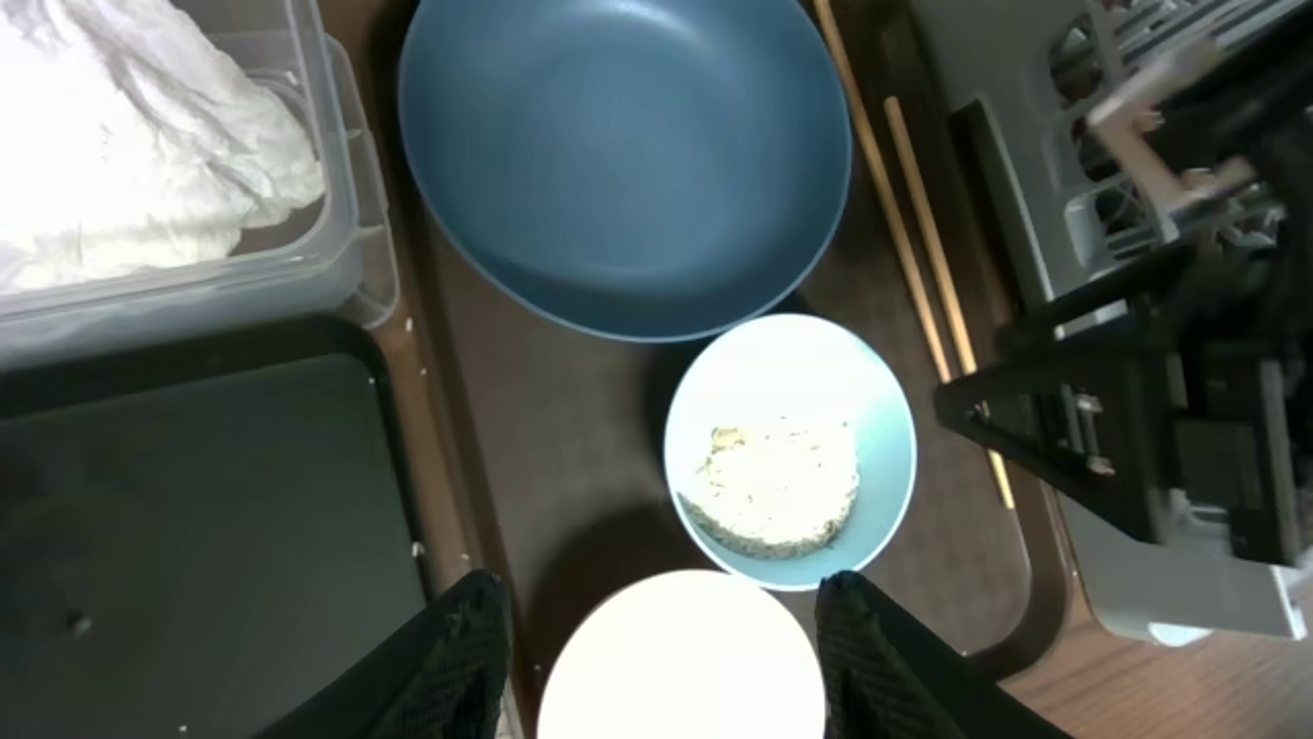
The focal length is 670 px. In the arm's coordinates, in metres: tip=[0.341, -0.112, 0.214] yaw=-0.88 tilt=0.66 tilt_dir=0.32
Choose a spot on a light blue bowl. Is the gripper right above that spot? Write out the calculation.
Light blue bowl: at (790, 368)
Where the gripper would land: (529, 516)
Offset right in the image ~ 0.123 m
Offset up in the image ~ 0.071 m
Image right, in the arm's axes = (cos(yaw), sin(yaw)) = (cos(-0.88), sin(-0.88)) = (0.637, -0.771)
Image up, in the arm's axes = (-sin(yaw), cos(yaw)) = (0.771, 0.637)
Move = offset right * image right + offset up * image up = 0.123 * (0.637, -0.771) + 0.071 * (0.771, 0.637) = (0.133, -0.050) m
New position = tip + move = (0.341, -0.112) + (0.133, -0.050) = (0.474, -0.162) m
Distance to move = sqrt(0.133**2 + (-0.050)**2) = 0.142 m
Lined up (within 0.02 m)? 0.142 >= 0.02, so no
